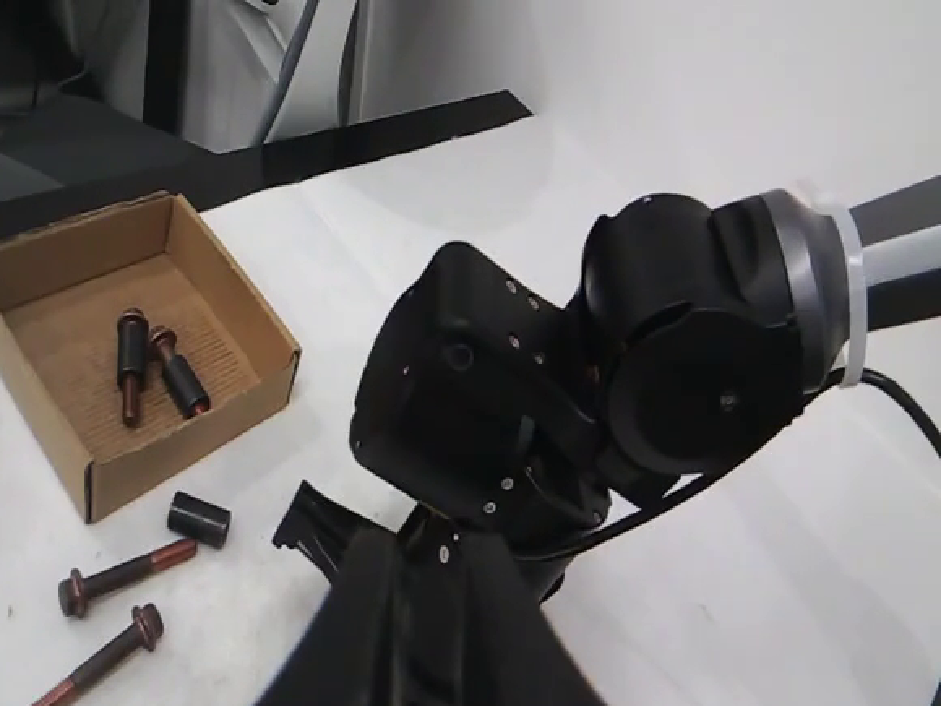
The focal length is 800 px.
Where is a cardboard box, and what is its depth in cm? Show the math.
Location: (205, 417)
Edge pixels: (15, 400), (237, 266)
Size in pixels = sqrt((237 - 15)**2 + (400 - 266)**2) = 259 px
Real size ~ 14.8 cm
Distance = focal length * real size / size in pixels = 800 * 14.8 / 259 = 45.7 cm
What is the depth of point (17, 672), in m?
0.35
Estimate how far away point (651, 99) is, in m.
0.73
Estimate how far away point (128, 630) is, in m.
0.36
